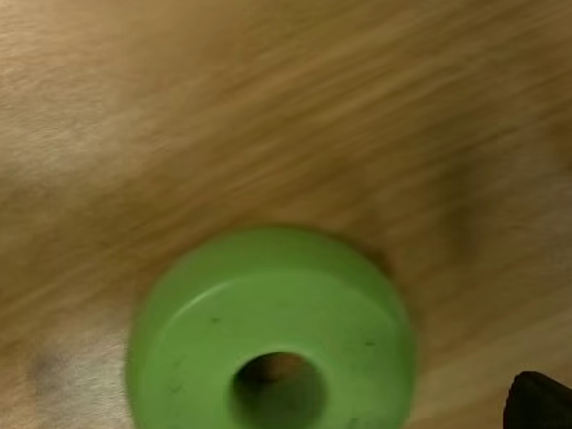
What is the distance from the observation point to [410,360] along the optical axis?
0.10 meters

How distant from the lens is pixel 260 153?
100 mm

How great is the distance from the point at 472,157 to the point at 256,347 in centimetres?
5.6

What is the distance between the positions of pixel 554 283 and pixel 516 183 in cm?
2.5

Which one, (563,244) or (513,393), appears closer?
(513,393)

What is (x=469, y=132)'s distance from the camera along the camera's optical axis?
0.11 meters

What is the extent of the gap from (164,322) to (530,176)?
7.6 cm

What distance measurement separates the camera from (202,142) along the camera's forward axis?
0.10m

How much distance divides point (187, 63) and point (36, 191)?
3.6cm

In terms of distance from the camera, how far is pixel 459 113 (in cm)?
10.5

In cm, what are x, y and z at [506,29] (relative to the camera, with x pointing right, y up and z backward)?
(4.0, 3.4, -10.2)

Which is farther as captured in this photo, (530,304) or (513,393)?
(530,304)

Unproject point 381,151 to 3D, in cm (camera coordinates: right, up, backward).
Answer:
(1.8, 1.2, -10.4)

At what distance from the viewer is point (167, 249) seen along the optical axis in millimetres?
102

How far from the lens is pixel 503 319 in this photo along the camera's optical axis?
118mm

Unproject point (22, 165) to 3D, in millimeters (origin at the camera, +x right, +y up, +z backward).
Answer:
(-47, 9, -93)

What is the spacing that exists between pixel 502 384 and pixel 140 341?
0.267 feet

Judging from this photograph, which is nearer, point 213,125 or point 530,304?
point 213,125

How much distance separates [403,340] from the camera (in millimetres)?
95

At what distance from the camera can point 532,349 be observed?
12.2cm

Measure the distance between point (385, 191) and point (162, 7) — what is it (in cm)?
5.3
